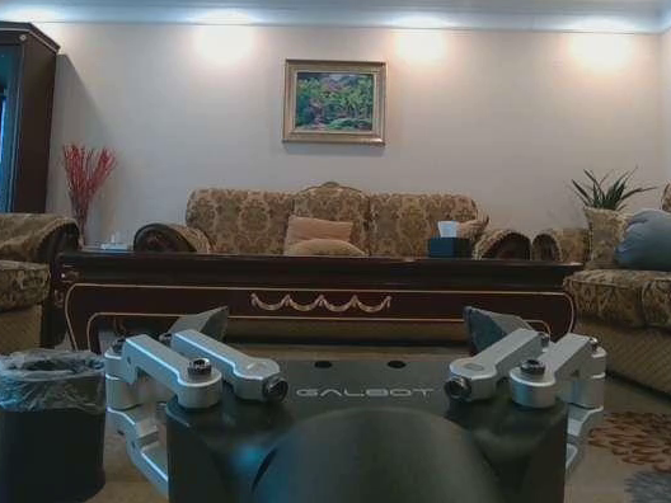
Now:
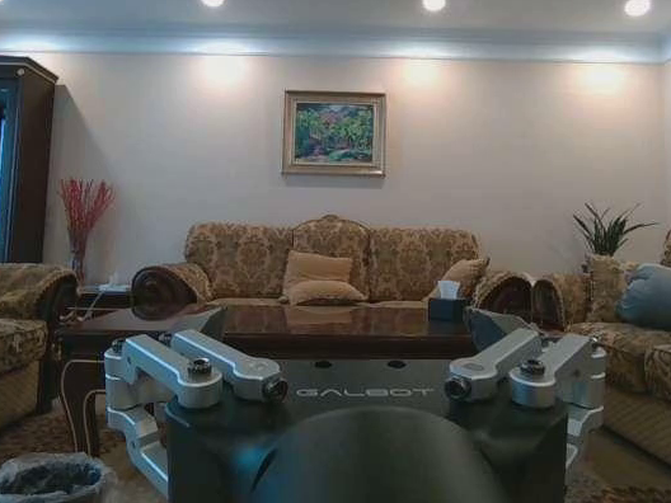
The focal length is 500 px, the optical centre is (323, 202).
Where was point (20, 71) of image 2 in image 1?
[23, 37]
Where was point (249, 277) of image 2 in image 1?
[250, 241]
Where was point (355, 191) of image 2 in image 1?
[355, 158]
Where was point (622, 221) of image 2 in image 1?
[620, 187]
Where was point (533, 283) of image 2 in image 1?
[532, 239]
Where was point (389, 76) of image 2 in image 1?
[390, 46]
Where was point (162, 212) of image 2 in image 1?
[163, 180]
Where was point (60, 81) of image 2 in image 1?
[61, 51]
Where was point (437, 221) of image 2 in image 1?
[437, 189]
